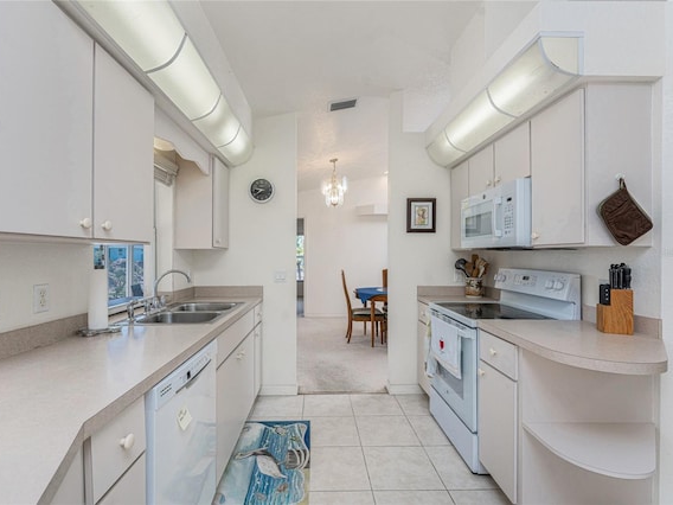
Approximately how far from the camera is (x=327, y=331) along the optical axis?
236 inches

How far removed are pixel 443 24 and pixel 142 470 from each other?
295cm

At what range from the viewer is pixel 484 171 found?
8.55ft

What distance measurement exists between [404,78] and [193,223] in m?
2.20

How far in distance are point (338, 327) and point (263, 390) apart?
3.14m

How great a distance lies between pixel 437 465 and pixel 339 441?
0.66 meters

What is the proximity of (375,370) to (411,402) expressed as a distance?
35.6 inches

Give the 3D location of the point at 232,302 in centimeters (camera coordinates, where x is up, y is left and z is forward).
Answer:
(-41, 84, 275)

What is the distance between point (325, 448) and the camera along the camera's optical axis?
235cm

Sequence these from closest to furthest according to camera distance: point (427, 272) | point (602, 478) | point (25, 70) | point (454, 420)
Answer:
1. point (25, 70)
2. point (602, 478)
3. point (454, 420)
4. point (427, 272)

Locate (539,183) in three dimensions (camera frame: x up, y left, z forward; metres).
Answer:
(0.38, -1.11, 1.94)

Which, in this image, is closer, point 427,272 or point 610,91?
point 610,91

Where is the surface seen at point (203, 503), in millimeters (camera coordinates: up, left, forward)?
(-1108, 591, 1508)

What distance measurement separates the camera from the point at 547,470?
5.40ft

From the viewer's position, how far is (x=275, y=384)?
326 centimetres

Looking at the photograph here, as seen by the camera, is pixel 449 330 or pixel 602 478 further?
pixel 449 330

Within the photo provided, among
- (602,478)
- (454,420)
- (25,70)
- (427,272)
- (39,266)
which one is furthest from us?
(427,272)

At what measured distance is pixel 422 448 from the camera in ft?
7.80

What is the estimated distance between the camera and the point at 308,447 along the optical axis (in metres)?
2.35

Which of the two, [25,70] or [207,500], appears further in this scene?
[207,500]

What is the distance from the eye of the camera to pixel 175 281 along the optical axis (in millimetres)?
2717

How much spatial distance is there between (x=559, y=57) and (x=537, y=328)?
1259 millimetres

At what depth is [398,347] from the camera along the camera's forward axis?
332 centimetres
